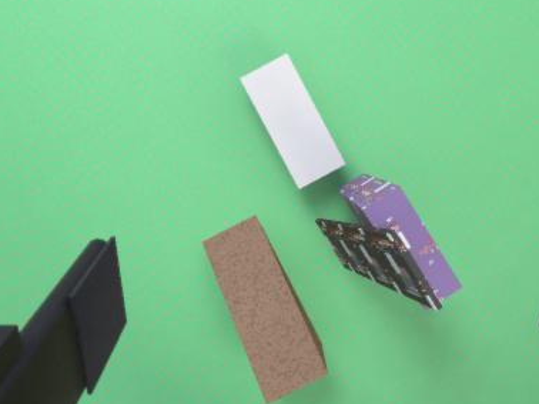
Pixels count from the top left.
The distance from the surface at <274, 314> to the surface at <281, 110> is 18.8 centimetres.
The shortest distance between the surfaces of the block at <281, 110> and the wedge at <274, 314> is 5.1 centimetres.
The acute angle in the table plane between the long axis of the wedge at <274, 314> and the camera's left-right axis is 63°.
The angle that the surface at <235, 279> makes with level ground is 24°.
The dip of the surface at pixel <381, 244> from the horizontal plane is 78°.
